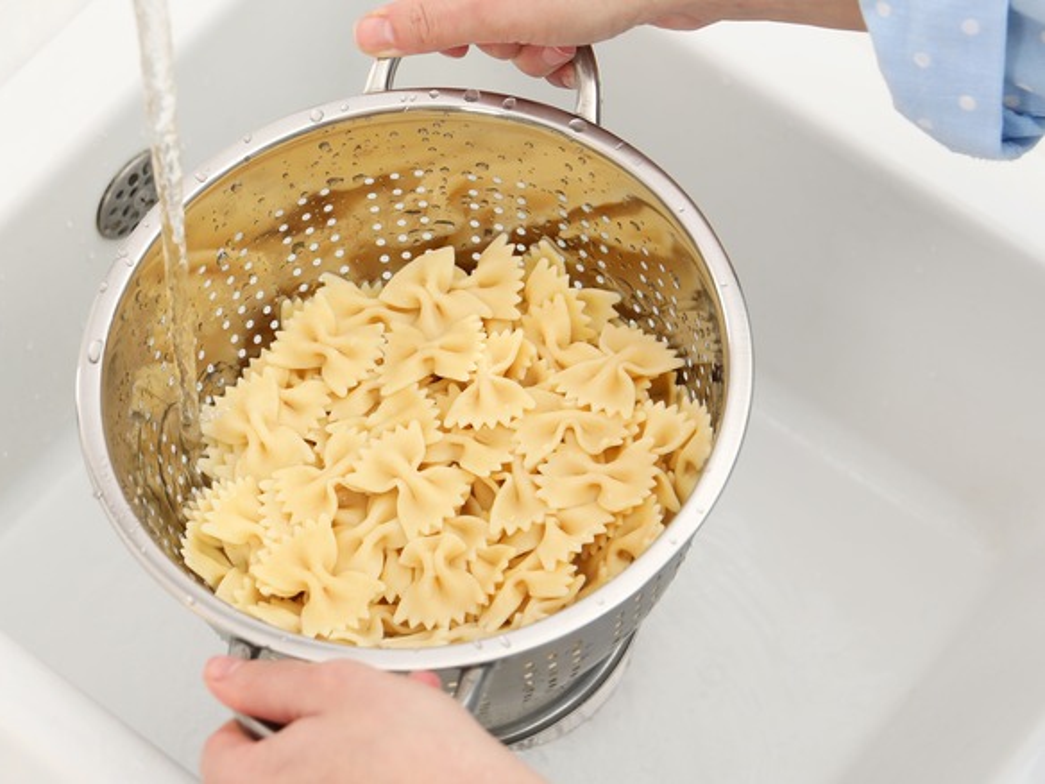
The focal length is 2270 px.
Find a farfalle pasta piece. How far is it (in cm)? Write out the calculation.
Position in the image: (612, 369)
Edges: (557, 389), (668, 348)
Size in pixels = √((668 - 557)² + (389 - 348)²) = 118 px
Real size ≈ 4.3 cm
Distance from the camera = focal length × real size / size in pixels = 2270 × 4.3 / 118 = 82.7 cm
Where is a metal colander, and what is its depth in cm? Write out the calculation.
Position in the image: (367, 233)
Edges: (88, 330), (748, 335)
Size in pixels = √((748 - 88)² + (335 - 330)²) = 660 px
Real size ≈ 23.7 cm
Distance from the camera = focal length × real size / size in pixels = 2270 × 23.7 / 660 = 81.5 cm
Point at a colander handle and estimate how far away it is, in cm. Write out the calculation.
Position in the image: (271, 727)
Edges: (233, 711), (485, 684)
Size in pixels = √((485 - 233)² + (711 - 684)²) = 253 px
Real size ≈ 7.9 cm
Distance from the camera = focal length × real size / size in pixels = 2270 × 7.9 / 253 = 70.9 cm
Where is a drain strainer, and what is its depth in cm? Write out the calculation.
Position in the image: (127, 197)
Edges: (106, 237), (151, 154)
Size in pixels = √((151 - 106)² + (237 - 154)²) = 94 px
Real size ≈ 3.8 cm
Distance from the camera = focal length × real size / size in pixels = 2270 × 3.8 / 94 = 91.8 cm
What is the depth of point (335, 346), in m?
0.853
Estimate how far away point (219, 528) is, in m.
0.799
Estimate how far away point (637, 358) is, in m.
0.831
